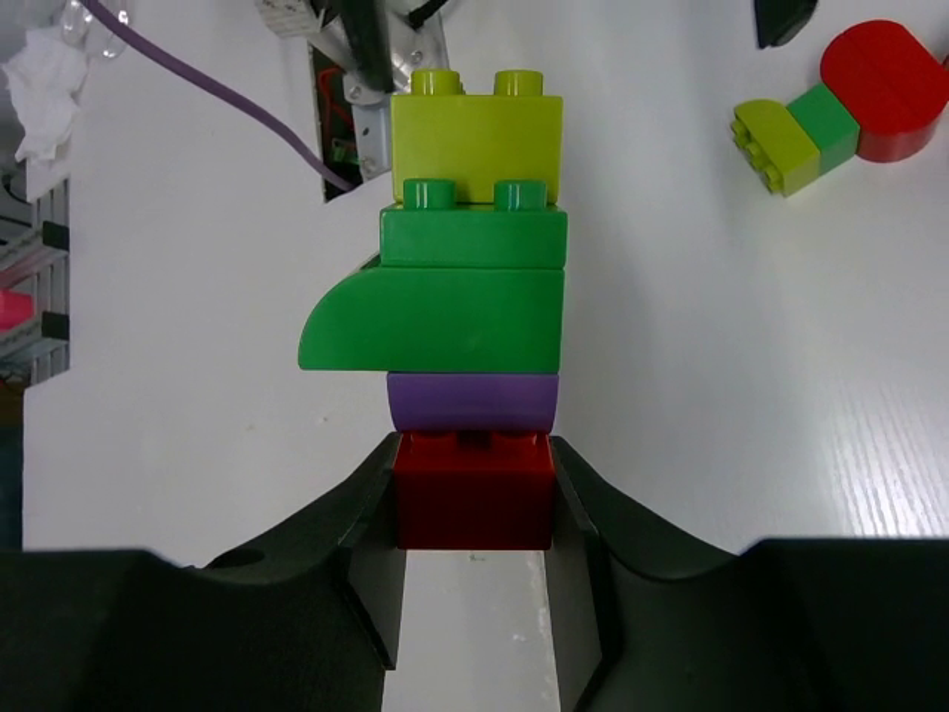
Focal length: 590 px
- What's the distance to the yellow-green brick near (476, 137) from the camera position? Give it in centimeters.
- 10.6 centimeters.
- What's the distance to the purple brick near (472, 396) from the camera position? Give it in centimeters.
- 10.9 centimeters.
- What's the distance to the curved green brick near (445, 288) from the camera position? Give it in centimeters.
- 10.0 centimeters.
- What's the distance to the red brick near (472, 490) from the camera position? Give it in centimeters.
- 11.4 centimeters.
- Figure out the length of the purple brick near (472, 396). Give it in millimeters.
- 31 millimeters.
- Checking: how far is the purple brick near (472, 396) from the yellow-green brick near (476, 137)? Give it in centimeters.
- 4.8 centimeters.
